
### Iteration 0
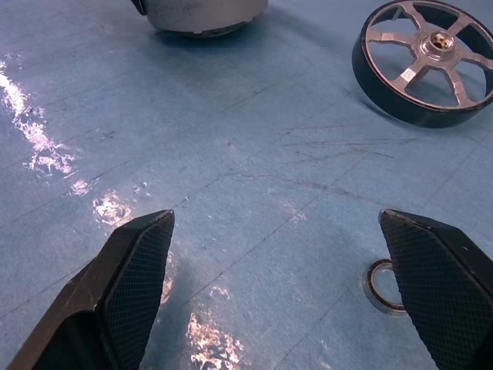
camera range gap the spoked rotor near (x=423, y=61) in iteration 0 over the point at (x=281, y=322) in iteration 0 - 6.1 cm

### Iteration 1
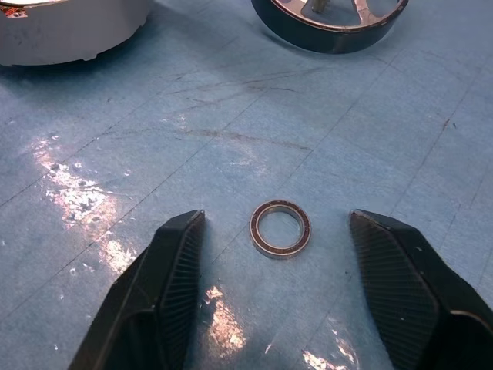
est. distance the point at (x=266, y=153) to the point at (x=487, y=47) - 14.5 cm
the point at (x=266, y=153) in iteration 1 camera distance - 12.4 cm
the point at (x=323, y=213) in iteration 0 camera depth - 13.6 cm
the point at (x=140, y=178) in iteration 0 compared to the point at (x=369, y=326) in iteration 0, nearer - the point at (x=369, y=326) in iteration 0
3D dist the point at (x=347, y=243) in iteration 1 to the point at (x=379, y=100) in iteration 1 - 7.5 cm
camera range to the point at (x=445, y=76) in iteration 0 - 16.8 cm
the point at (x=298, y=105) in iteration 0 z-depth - 18.1 cm
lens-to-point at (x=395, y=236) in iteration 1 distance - 7.9 cm
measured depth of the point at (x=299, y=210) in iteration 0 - 13.6 cm
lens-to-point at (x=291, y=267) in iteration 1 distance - 10.0 cm
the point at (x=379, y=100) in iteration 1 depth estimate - 14.1 cm
